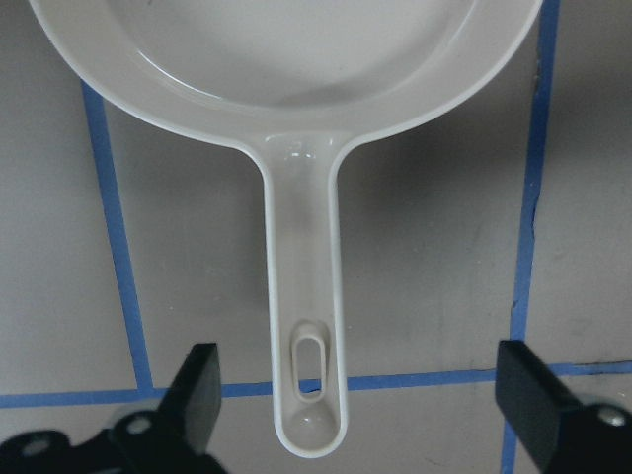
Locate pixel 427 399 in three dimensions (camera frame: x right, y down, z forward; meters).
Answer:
(0.067, 0.107, 0.301)

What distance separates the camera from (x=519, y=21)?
0.205 m

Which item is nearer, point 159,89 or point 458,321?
point 159,89

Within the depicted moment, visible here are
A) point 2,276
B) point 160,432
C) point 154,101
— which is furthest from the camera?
point 2,276

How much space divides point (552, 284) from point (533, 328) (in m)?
0.030

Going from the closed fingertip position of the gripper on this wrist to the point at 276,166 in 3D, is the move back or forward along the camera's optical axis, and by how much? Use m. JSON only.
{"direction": "forward", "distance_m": 0.038}

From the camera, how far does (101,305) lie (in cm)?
27.6

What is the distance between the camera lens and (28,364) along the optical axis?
285 millimetres

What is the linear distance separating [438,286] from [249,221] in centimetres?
11.9

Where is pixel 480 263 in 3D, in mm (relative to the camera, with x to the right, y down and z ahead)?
(92, 16, 274)

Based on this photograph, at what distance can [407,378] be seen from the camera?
29.5 cm

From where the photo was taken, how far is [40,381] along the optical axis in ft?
0.949

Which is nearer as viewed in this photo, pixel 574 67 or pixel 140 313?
pixel 574 67

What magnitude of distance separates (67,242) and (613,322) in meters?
0.333

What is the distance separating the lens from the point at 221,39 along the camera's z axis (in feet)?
0.744

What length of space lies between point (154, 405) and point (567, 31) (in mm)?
324

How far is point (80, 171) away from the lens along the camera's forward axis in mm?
252

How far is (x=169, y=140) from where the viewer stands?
24.9cm

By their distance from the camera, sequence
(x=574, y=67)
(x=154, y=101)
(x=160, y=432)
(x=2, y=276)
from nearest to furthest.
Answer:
(x=160, y=432), (x=154, y=101), (x=574, y=67), (x=2, y=276)

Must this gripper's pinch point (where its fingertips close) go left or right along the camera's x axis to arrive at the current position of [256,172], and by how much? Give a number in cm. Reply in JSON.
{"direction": "left", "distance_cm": 4.9}

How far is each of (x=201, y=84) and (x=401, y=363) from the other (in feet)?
0.661

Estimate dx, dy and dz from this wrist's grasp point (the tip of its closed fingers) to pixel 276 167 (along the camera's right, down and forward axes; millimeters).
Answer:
(-32, -68, 38)

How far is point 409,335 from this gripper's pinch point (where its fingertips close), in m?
0.136

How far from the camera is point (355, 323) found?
28.3 centimetres

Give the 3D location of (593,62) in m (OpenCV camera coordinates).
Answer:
(0.143, -0.092, 0.243)

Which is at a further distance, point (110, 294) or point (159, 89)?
point (110, 294)

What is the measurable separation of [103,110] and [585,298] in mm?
299
